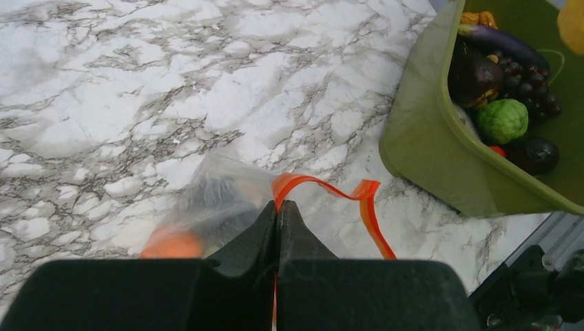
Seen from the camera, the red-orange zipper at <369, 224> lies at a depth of 44 centimeters.
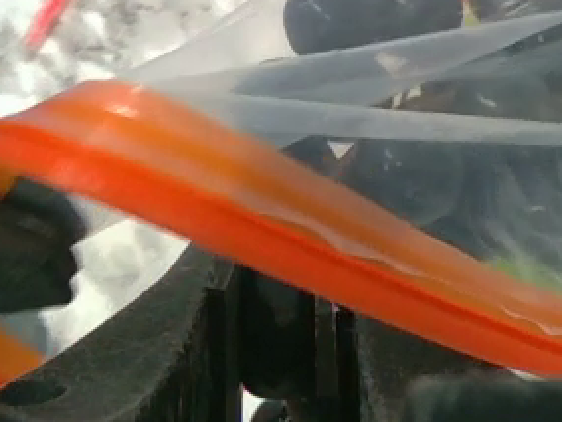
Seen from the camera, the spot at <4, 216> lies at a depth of 11 centimeters.
